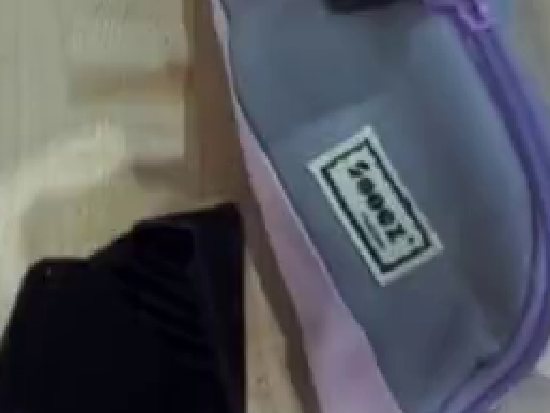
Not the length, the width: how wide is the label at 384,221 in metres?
0.020 m.
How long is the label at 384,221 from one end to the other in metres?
0.038 m.
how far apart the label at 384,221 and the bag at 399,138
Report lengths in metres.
0.023 m.
